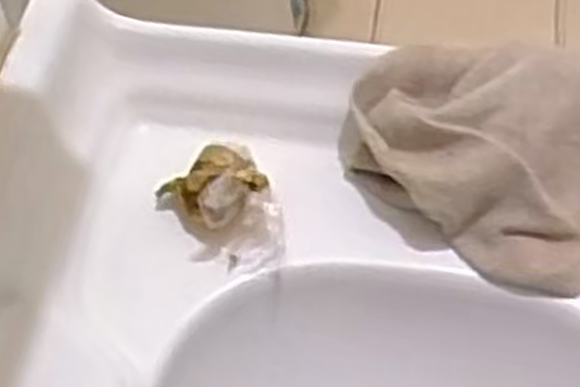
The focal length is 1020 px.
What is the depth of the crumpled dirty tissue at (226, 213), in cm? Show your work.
Endpoints: (192, 161), (278, 260)
Actual span ≈ 7.9 cm
Span in pixels = √((278 − 192)² + (260 − 161)²) = 131 px
Distance from the camera = focal length × actual span / span in pixels = 1020 × 7.9 / 131 = 61.5 cm
